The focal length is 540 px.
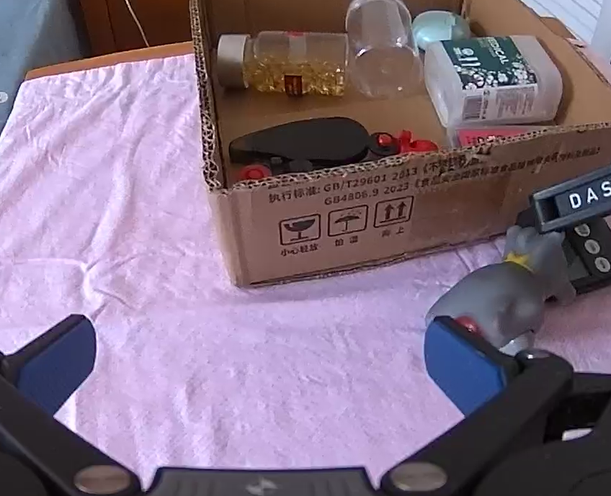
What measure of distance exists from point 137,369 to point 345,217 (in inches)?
5.13

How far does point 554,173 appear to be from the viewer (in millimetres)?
275

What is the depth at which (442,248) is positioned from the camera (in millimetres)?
303

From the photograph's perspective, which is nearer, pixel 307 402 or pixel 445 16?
pixel 307 402

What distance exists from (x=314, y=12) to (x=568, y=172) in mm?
258

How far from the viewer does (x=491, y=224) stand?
11.68 inches

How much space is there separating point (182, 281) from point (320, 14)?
26.6 centimetres

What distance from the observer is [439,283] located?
28.9cm

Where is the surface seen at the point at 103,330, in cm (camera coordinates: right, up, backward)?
(-10.7, -4.6, -27.2)

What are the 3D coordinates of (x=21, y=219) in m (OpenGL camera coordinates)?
(-0.189, 0.016, -0.324)

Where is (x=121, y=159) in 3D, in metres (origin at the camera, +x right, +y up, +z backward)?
(-0.130, 0.061, -0.360)

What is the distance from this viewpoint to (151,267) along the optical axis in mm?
301

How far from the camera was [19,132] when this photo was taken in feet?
1.248

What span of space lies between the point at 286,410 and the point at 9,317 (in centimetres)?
16.7

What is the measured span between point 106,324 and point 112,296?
0.019 metres

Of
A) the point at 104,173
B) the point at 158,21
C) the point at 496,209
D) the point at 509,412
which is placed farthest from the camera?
the point at 158,21

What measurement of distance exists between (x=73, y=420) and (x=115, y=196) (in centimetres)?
15.6

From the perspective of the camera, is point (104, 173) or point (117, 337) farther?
point (104, 173)

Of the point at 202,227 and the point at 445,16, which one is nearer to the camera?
the point at 202,227

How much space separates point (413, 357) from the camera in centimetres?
26.5

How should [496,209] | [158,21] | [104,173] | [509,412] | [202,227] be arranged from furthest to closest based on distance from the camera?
[158,21] > [104,173] > [202,227] > [496,209] > [509,412]

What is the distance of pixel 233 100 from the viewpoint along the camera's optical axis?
14.81 inches

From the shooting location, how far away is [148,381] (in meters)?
0.257
